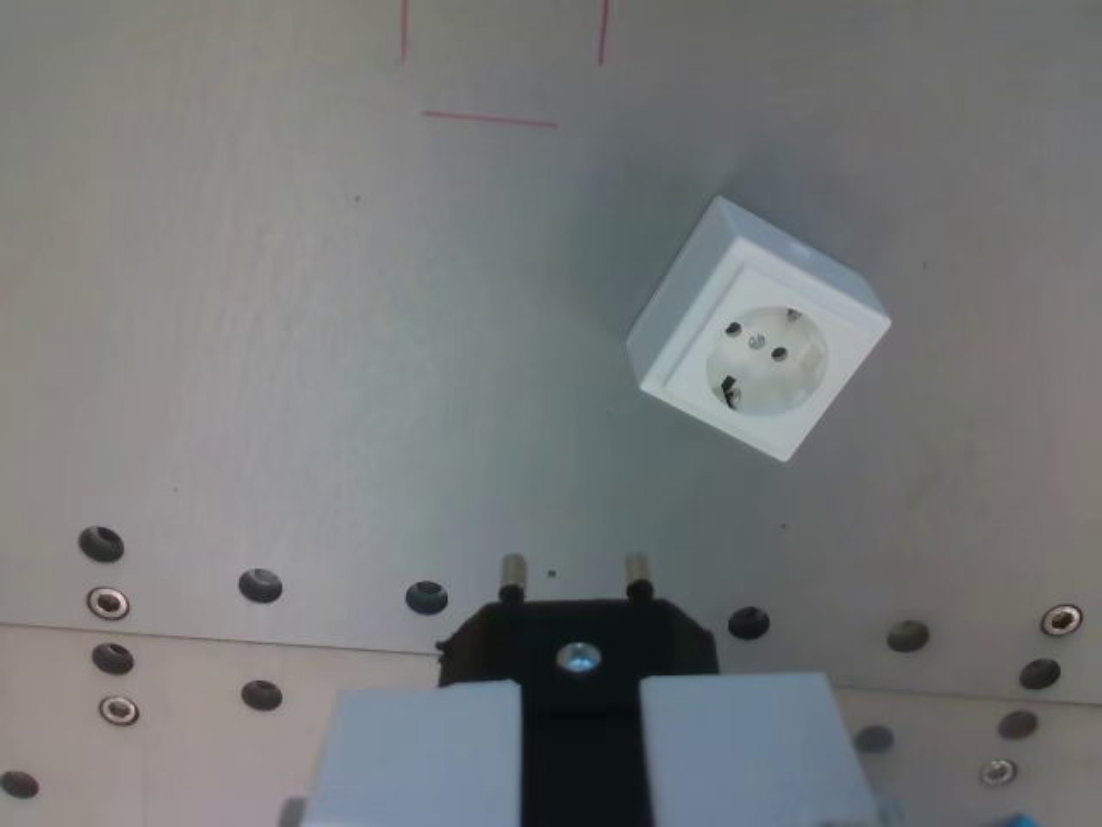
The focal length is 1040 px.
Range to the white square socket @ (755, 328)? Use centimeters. 35.6 centimeters
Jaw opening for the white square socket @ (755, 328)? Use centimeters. 7.4 centimeters
